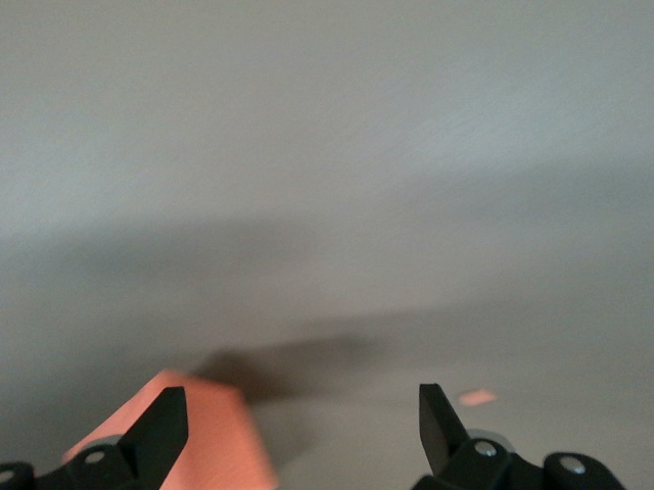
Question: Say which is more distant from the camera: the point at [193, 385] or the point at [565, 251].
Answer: point at [565, 251]

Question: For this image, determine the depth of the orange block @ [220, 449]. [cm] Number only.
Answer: 18.3

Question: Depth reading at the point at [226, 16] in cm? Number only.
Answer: 20.5

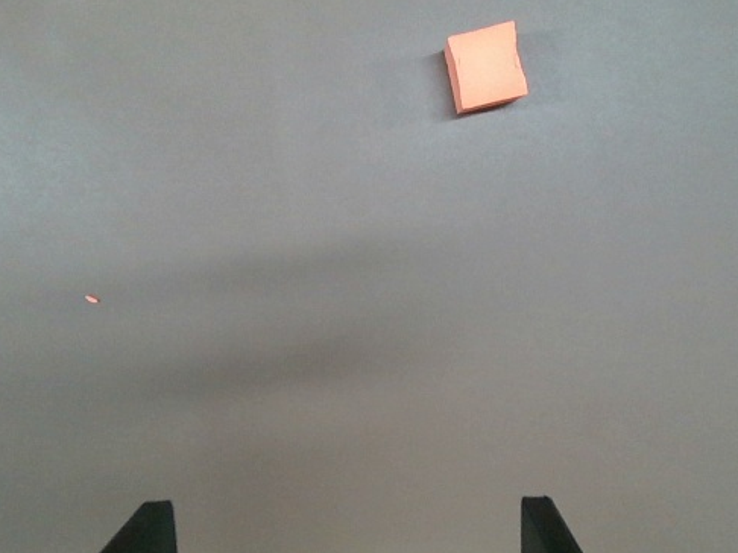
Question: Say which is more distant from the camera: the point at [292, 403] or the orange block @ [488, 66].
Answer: point at [292, 403]

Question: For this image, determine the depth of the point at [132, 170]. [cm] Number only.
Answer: 61.4

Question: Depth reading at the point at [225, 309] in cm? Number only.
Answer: 63.7

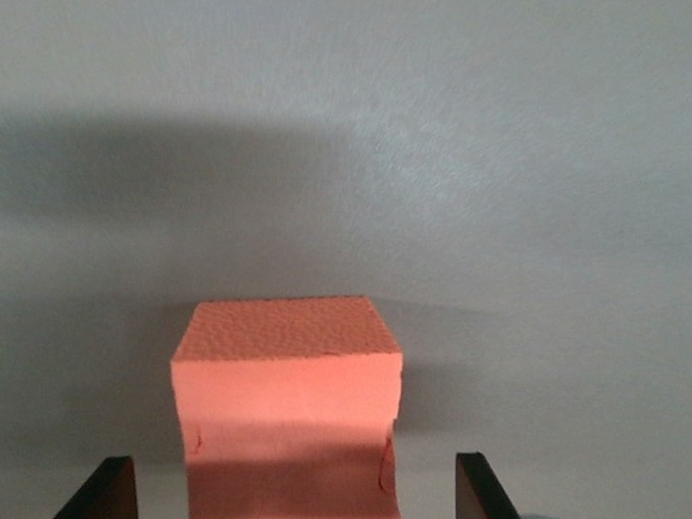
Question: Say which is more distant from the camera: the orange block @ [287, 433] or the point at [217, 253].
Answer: point at [217, 253]

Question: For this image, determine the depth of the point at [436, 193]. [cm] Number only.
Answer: 19.2

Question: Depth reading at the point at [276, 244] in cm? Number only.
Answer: 18.8

